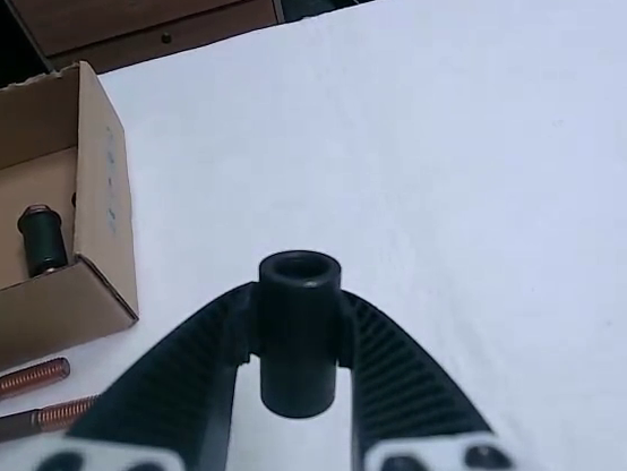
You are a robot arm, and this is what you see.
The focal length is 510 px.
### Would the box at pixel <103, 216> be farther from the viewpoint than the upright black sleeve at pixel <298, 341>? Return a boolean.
true

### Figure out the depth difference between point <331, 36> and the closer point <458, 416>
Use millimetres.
240 millimeters

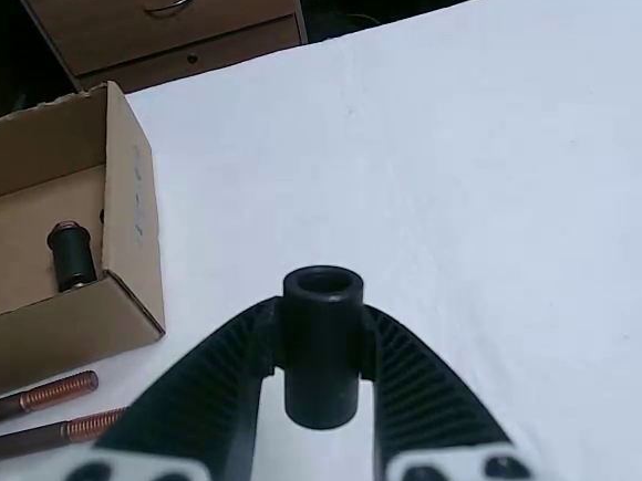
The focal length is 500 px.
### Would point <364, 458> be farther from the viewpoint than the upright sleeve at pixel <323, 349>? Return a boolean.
true

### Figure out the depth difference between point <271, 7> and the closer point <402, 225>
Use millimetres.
631 millimeters

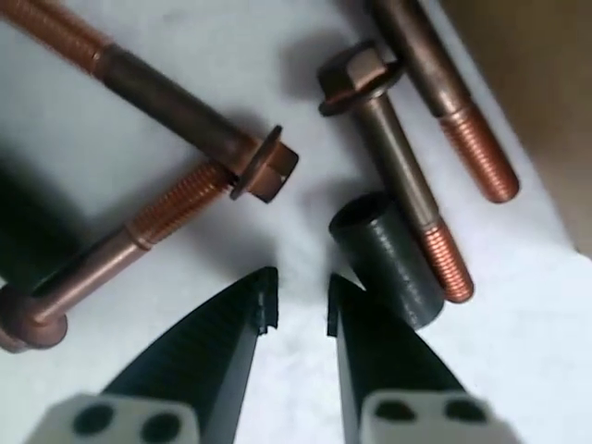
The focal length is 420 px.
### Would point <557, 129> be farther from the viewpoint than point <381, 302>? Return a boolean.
false

